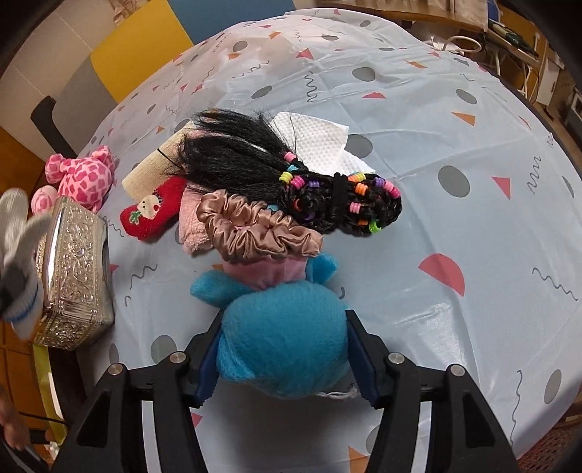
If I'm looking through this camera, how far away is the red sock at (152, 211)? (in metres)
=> 0.189 m
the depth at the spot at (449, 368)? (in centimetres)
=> 6.3 cm
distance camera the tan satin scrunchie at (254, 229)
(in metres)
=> 0.109 m
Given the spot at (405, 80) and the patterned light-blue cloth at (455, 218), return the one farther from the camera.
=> the spot at (405, 80)
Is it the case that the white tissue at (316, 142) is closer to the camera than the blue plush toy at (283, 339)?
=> no
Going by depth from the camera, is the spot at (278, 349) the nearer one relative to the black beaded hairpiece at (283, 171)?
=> yes
